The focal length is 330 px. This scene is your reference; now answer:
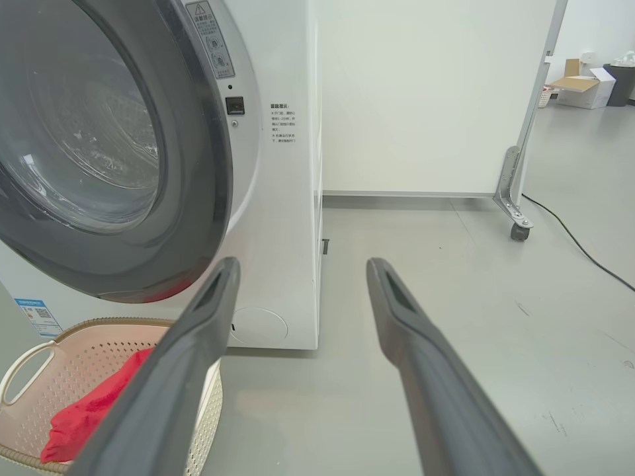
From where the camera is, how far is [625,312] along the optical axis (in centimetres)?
72.3

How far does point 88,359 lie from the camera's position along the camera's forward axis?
502 mm

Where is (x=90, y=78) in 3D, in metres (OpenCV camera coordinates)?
(-0.288, -0.204, 0.395)

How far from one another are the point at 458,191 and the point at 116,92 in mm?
991

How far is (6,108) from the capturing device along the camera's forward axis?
413 millimetres

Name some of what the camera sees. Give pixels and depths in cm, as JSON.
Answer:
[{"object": "door", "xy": [191, 164], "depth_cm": 31.9}, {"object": "cardboard box", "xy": [585, 89], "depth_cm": 261.8}]

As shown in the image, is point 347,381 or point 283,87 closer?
point 283,87

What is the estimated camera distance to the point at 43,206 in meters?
0.439

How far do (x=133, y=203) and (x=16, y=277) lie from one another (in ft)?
1.029

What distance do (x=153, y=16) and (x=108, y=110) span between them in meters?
0.222

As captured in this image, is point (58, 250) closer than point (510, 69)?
Yes

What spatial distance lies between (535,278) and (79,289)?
0.976 meters

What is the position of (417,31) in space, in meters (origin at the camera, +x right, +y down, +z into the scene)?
(0.250, -0.525, 0.873)

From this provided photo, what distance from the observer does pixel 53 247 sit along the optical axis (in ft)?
1.432

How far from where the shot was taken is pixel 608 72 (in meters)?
2.642

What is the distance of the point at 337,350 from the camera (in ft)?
2.094

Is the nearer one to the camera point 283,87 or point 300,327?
point 283,87

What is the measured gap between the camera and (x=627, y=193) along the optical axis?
1.254 meters
